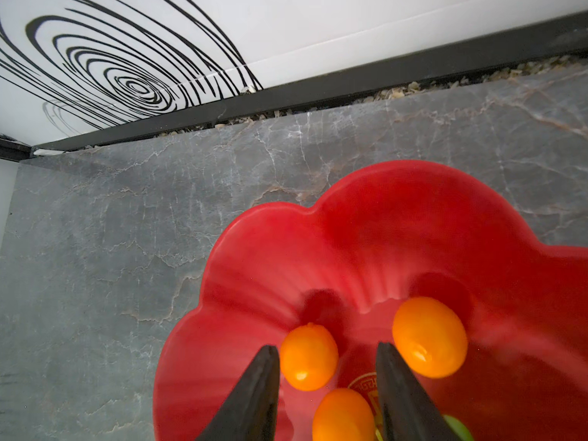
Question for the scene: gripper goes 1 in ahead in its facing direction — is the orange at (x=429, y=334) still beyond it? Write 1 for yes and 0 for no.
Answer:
0
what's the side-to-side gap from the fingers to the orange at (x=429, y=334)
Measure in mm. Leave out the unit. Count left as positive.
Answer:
-47
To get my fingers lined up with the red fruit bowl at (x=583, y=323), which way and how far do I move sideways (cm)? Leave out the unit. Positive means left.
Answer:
-9.0
